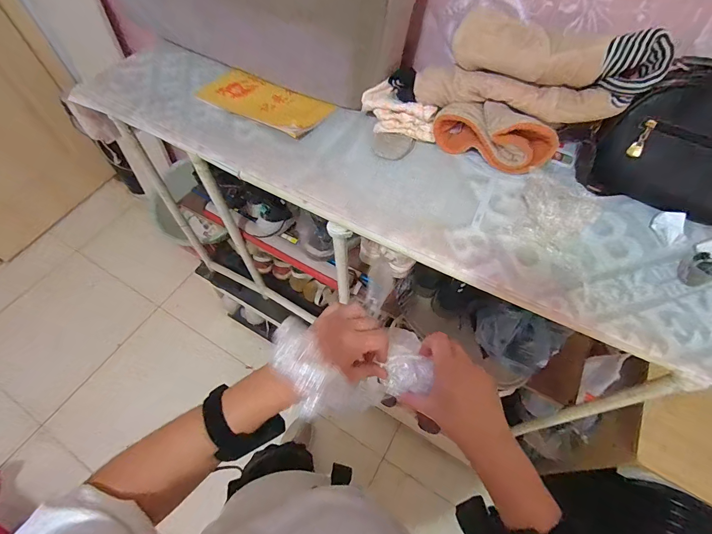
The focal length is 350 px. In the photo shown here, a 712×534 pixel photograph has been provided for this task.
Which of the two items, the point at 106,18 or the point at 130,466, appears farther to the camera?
the point at 106,18

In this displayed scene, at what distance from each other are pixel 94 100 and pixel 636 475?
1.426m

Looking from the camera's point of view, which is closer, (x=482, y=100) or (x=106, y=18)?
(x=482, y=100)

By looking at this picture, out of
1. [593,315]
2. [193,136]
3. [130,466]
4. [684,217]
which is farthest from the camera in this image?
[193,136]

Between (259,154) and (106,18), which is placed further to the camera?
(106,18)

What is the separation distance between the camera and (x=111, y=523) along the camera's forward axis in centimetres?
28.2

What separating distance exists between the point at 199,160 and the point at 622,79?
69.9 cm

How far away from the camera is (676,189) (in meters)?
0.544

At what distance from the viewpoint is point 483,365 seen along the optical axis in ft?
2.646

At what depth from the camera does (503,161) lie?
593 mm

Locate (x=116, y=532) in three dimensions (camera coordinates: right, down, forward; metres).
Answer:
(-0.189, 0.209, 0.279)

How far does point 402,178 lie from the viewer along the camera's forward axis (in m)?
0.595

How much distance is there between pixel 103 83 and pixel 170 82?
13.6cm

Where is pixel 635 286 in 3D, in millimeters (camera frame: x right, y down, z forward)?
(388, 26, 490)

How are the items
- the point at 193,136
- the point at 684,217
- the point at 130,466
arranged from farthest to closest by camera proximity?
the point at 193,136, the point at 684,217, the point at 130,466

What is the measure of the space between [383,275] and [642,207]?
20.02 inches

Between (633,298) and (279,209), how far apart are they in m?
0.740

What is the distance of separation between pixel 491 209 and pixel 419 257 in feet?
0.490

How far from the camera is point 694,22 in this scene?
0.494 meters

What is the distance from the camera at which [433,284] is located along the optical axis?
0.852 m

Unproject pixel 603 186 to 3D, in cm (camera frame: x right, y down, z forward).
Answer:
(41.0, -13.4, 58.3)

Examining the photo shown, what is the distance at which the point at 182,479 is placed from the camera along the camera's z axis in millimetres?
347

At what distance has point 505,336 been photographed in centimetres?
74.3
